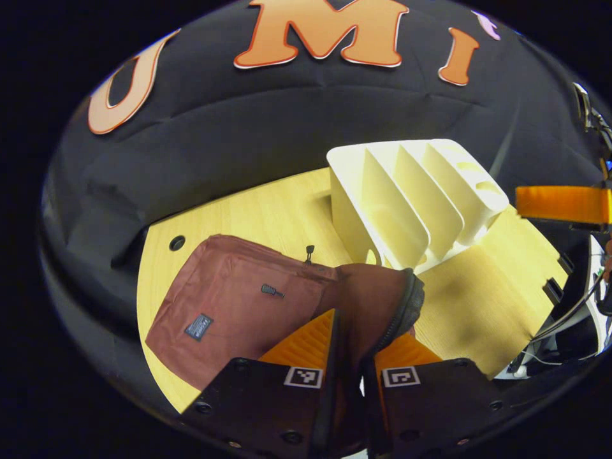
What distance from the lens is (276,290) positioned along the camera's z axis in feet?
1.05

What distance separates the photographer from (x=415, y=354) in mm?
71

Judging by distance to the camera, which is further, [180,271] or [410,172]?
[410,172]

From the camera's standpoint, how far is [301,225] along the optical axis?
18.39 inches

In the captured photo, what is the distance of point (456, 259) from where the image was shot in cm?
34.4

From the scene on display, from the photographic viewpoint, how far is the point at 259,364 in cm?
6.7

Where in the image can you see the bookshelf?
(413,197)

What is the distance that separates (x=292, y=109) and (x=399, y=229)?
371 millimetres

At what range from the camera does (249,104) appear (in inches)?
13.41

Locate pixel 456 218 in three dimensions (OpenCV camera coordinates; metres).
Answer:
(0.246, -0.023, 0.271)

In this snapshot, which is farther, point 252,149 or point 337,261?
point 252,149

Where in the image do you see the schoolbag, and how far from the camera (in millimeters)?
(235, 305), 295 millimeters

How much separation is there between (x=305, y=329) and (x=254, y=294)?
228 mm

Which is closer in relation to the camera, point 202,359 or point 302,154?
point 202,359

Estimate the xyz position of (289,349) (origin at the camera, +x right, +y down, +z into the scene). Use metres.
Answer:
(-0.011, 0.067, 0.085)

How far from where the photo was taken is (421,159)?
40.7cm

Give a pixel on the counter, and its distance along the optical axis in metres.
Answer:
(292, 210), 0.504 metres

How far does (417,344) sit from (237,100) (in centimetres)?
48.9

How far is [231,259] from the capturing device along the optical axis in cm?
34.8

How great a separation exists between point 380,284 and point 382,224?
0.30 meters
